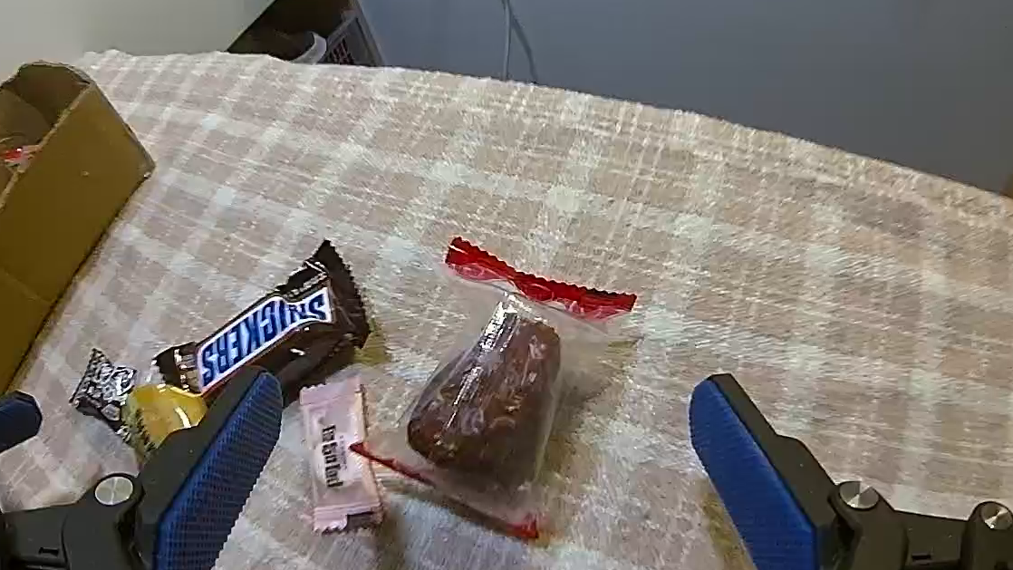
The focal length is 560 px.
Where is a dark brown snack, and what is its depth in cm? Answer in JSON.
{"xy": [479, 419], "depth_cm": 13.2}
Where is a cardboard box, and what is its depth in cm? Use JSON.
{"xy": [36, 222], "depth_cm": 20.4}
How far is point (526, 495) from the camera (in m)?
0.130
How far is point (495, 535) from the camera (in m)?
0.141
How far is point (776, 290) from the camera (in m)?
0.164
